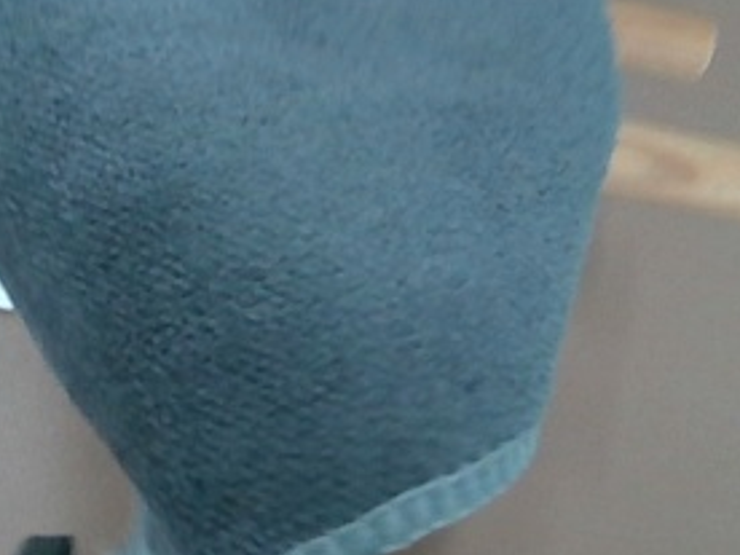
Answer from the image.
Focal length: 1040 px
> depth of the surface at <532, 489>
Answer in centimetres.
Roughly 31.1 cm.
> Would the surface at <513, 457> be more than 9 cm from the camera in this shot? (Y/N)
Y
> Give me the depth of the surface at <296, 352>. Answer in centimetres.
12.9 cm or so.
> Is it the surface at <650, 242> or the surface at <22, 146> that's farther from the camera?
The surface at <650, 242> is further.
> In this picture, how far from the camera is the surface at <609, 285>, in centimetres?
That's 32.7 cm.
